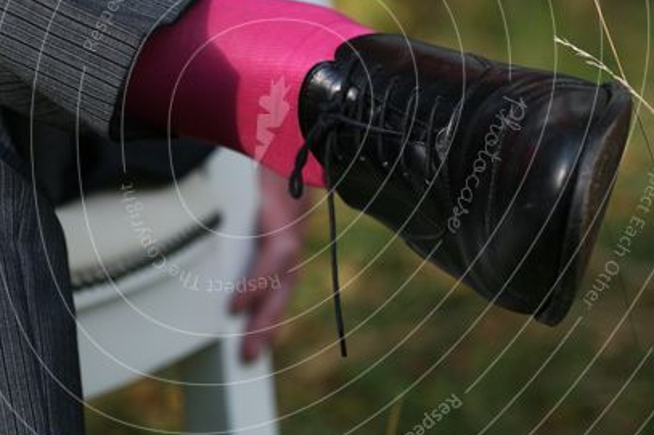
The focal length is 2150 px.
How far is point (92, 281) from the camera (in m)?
1.090
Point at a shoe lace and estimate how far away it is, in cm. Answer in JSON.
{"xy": [330, 137], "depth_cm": 100.8}
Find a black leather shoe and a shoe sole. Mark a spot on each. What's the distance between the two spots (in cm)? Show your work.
Black leather shoe: at (470, 162), depth ≈ 98.2 cm
Shoe sole: at (588, 199), depth ≈ 94.4 cm
Difference across the image ≈ 5.1 cm
Depth difference = 98.2 - 94.4 = 3.8 cm
Distance = sqrt(difference across the image^2 + depth difference^2) = sqrt(5.1^2 + 3.8^2) = 6.4 cm
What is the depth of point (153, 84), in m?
1.005
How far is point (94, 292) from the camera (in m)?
1.091
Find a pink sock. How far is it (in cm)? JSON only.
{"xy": [237, 71], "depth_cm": 101.0}
